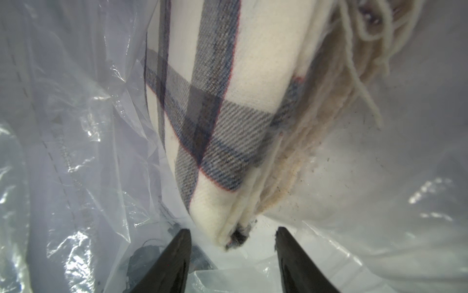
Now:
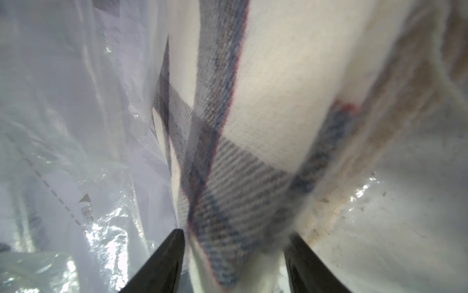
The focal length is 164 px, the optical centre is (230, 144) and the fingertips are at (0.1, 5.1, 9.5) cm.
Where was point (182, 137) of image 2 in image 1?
[179, 108]
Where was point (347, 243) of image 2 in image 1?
[302, 201]
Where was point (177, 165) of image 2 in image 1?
[173, 133]
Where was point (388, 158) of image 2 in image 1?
[331, 132]
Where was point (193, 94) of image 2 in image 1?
[191, 71]
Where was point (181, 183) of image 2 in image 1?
[181, 145]
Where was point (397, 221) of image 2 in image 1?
[335, 178]
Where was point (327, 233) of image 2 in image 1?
[287, 192]
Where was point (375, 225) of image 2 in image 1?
[321, 183]
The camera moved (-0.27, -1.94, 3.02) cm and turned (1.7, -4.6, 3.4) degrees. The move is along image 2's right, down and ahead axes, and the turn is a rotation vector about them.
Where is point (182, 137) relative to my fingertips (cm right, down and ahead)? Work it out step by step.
Match in image 1: (179, 108)
Lens distortion: small, but non-square pixels can throw off triangulation
Estimated depth ≈ 11.8 cm
Right of the camera = (x − centre x) × depth ÷ focal length = (182 − 230) × 11.8 ÷ 164 = -3.5 cm
Down from the camera = (y − centre y) × depth ÷ focal length = (137 − 144) × 11.8 ÷ 164 = -0.5 cm
Offset = (right, down, depth) − fingertips = (-3.5, -0.5, 11.8) − (0.1, 5.1, 9.5) = (-3.6, -5.6, 2.3) cm
Between the fingers? no
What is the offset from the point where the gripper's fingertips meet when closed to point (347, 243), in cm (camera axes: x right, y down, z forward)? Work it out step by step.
Match in image 1: (302, 201)
Lens distortion: small
Without the rotation = (302, 201) rotated by (-1.7, 4.6, -3.4) degrees = (323, 204)
Parallax in y = 204 − 243 = -39 px
Pixels from centre = 204 − 144 = 60 px
Depth = (focal length × move down − pixels from centre × move ahead) ÷ parallax = (164 × (-1.94) − 60 × 3.02) ÷ (-39) = (-318.16 − 181.2) ÷ (-39) = -499.36 ÷ (-39) = 12.8 cm
Right of the camera ≈ 9.2 cm
Down from the camera ≈ 7.3 cm
Offset = (right, down, depth) − fingertips = (9.2, 7.3, 12.8) − (0.1, 5.1, 9.5) = (9.1, 2.2, 3.3) cm
Between the fingers? no
